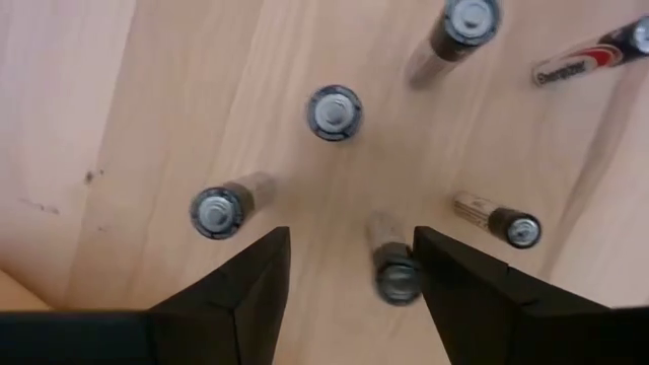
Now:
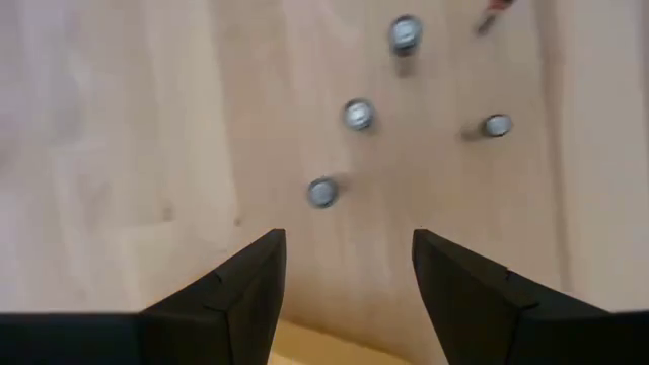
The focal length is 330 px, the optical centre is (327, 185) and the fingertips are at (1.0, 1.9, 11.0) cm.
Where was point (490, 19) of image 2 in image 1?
[565, 71]
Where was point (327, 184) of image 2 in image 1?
[229, 199]
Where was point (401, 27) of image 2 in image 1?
[468, 7]
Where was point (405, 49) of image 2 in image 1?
[456, 46]
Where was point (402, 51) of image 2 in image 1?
[450, 48]
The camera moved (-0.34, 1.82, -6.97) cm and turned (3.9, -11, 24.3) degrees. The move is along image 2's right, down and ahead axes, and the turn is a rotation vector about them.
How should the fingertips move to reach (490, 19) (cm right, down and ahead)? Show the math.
Same point in image 1: (565, 71)
Lens distortion: small
Corrected for the turn = (565, 71) rotated by (-3.9, 11, -24.3) degrees = (587, -32)
Shift in x = 587 − 490 = 97 px
Pixels from centre = 587 − 327 = 260 px
Depth = (focal length × move right − pixels from centre × move ahead) ÷ shift = (330 × (-0.34) − 260 × (-6.97)) ÷ 97 = (-112.2 − (-1812.2)) ÷ 97 = 1700 ÷ 97 = 17.5 cm
Right of the camera ≈ 8.8 cm
Down from the camera ≈ -8.9 cm
From the fingertips = (right, down, depth) − fingertips = (8.8, -8.9, 17.5) − (1.0, 1.9, 11.0) = (7.8, -10.8, 6.5) cm
Between the fingers? no
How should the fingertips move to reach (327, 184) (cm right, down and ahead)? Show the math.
Same point in image 1: (229, 199)
Lens distortion: small
Corrected for the turn = (229, 199) rotated by (-3.9, 11, -24.3) degrees = (311, 245)
Shift in y = 245 − 184 = 61 px
Pixels from centre = 245 − 185 = 60 px
Depth = (focal length × move down − pixels from centre × move ahead) ÷ shift = (330 × 1.82 − 60 × (-6.97)) ÷ 61 = (600.6 − (-418.2)) ÷ 61 = 1018.8 ÷ 61 = 16.7 cm
Right of the camera = (x − centre x) × depth ÷ focal length = (327 − 327) × 16.7 ÷ 330 = 0.0 cm
Down from the camera = (y − centre y) × depth ÷ focal length = (184 − 185) × 16.7 ÷ 330 = -0.1 cm
From the fingertips = (right, down, depth) − fingertips = (0.0, -0.1, 16.7) − (1.0, 1.9, 11.0) = (-1.0, -2.0, 5.7) cm
Between the fingers? no
